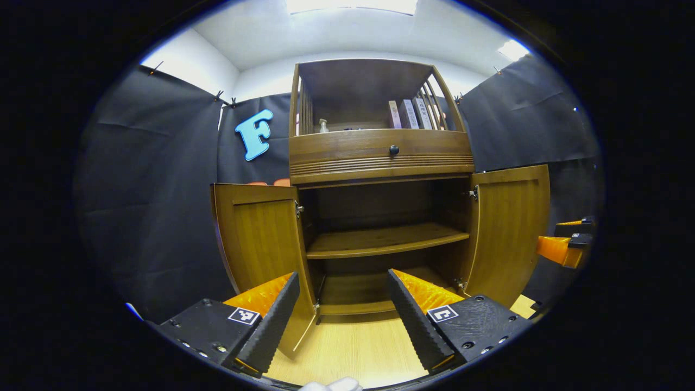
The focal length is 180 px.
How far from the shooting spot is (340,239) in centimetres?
62.8

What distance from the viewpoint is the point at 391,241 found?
54.0 cm

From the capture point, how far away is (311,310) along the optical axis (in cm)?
45.2

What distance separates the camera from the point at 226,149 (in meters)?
0.872

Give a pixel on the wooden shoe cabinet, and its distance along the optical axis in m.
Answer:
(379,152), 0.452 m

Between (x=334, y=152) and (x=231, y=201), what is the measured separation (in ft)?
1.029

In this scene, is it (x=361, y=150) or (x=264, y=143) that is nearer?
(x=361, y=150)

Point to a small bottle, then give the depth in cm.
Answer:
[323, 125], 78.0 cm

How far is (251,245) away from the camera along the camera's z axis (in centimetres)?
24.8

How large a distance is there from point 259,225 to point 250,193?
69 mm

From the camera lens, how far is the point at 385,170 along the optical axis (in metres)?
0.449

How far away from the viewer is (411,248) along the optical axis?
0.460 m

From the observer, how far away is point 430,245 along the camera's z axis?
0.457m

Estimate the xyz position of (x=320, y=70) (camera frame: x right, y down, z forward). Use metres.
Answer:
(-0.102, -0.606, 0.539)

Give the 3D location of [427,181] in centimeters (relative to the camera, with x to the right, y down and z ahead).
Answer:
(42.4, -9.1, 82.4)

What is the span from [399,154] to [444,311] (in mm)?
448

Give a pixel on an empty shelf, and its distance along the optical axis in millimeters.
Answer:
(379,242), 552 millimeters

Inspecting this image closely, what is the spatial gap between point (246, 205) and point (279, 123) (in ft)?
2.972

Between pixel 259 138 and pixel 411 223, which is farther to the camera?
pixel 259 138

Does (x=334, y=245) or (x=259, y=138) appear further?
(x=259, y=138)
